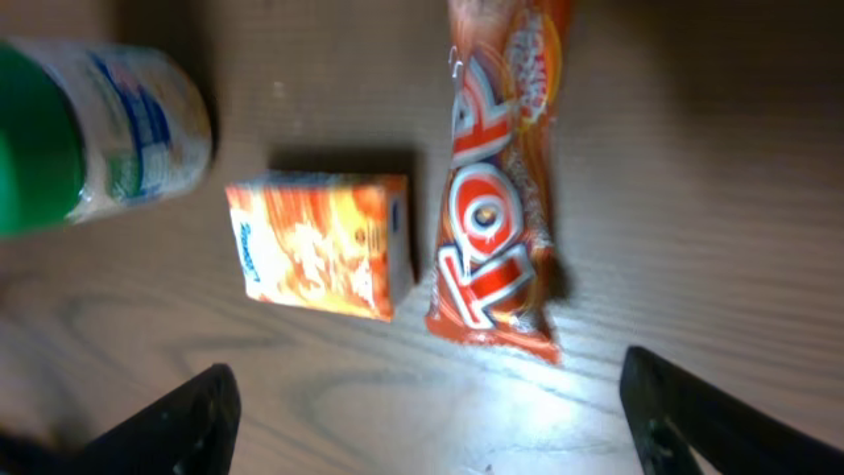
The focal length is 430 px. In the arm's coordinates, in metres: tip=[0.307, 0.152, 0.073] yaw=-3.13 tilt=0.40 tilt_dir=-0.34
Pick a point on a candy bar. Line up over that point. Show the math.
Candy bar: pixel (495, 224)
Where the gripper would land: (479, 296)
Gap right in the picture ≈ 0.004 m
Gap up in the picture ≈ 0.025 m
Picture right, in the arm's axes = (cos(yaw), sin(yaw)) = (cos(-3.13), sin(-3.13)) = (-1.000, -0.012)
Picture up, in the arm's axes = (-sin(yaw), cos(yaw)) = (0.012, -1.000)
Move = gap right * picture right + gap up * picture up = 0.004 * (-1.000, -0.012) + 0.025 * (0.012, -1.000) = (-0.004, -0.025) m
Goal = tip + move = (0.307, 0.152) + (-0.004, -0.025) = (0.303, 0.127) m
Length of the move = sqrt((-0.004)^2 + (-0.025)^2) = 0.025 m
Lined up to begin with (within 0.02 m)? 0.025 >= 0.02, so no
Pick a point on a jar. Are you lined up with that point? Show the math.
Jar: pixel (79, 132)
Where the gripper would land: (479, 296)
Gap right in the picture ≈ -0.138 m
Gap up in the picture ≈ 0.052 m
Picture right, in the arm's axes = (cos(yaw), sin(yaw)) = (cos(-3.13), sin(-3.13)) = (-1.000, -0.012)
Picture up, in the arm's axes = (-sin(yaw), cos(yaw)) = (0.012, -1.000)
Move = gap right * picture right + gap up * picture up = -0.138 * (-1.000, -0.012) + 0.052 * (0.012, -1.000) = (0.139, -0.050) m
Goal = tip + move = (0.307, 0.152) + (0.139, -0.050) = (0.446, 0.102) m
Length of the move = sqrt(0.139^2 + (-0.050)^2) = 0.148 m
Lined up (within 0.02 m)? 0.148 >= 0.02, so no
